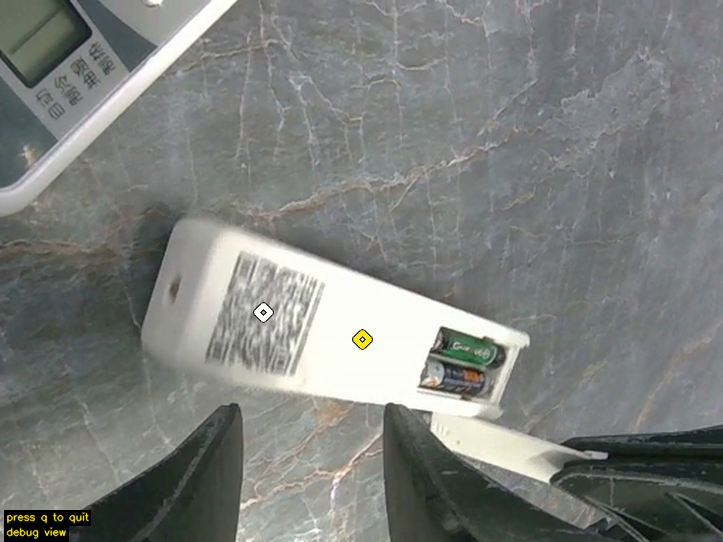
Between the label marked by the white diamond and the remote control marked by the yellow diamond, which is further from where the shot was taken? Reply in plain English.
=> When the remote control marked by the yellow diamond and the label marked by the white diamond are compared by camera distance, the farther is the remote control.
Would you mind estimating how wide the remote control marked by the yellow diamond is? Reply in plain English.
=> A gripper closing on the remote control marked by the yellow diamond needs an opening of about 35 millimeters.
